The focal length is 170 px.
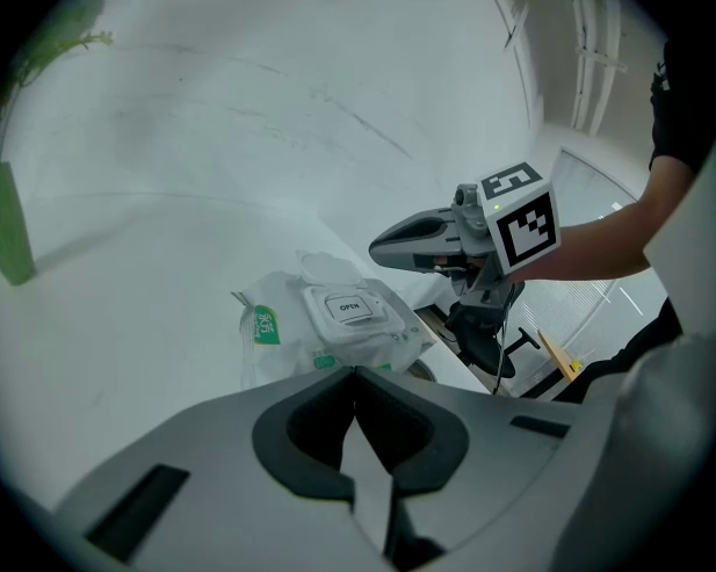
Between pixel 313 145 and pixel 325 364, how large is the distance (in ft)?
1.728

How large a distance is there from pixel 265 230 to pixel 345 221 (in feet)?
1.189

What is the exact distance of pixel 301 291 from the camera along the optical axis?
0.502ft

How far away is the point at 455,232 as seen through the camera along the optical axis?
0.166 meters

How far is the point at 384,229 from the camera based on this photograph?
78.8 centimetres

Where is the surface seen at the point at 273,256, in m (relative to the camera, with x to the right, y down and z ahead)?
(-0.138, -0.047, 0.268)

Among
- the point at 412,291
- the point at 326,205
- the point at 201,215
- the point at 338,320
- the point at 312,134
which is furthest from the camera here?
the point at 412,291

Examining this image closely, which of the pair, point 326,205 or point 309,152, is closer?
point 309,152

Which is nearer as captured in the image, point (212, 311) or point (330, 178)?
point (212, 311)

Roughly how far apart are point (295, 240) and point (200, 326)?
0.254 meters

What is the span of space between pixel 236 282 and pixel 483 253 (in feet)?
0.883

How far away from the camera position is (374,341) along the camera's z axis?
149 mm

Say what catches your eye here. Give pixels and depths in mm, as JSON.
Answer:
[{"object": "wet wipes pack", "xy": [377, 334], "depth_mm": 154}]

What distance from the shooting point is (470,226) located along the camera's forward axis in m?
0.148

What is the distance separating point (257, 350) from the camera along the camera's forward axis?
105mm

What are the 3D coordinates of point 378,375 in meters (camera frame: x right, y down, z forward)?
(0.012, 0.051, 0.094)

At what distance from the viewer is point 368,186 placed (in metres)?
0.584

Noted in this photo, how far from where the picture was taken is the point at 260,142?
1.038ft
